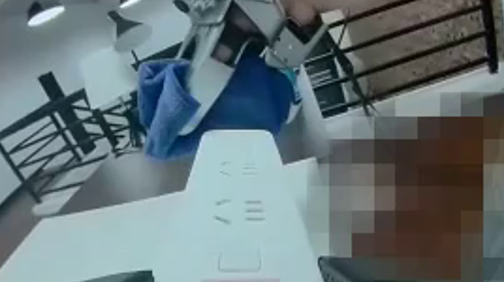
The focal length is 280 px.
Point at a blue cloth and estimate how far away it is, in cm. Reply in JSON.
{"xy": [260, 94], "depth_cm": 25.3}
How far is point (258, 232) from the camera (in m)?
0.11
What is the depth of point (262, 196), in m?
0.13
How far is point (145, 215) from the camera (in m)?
0.57
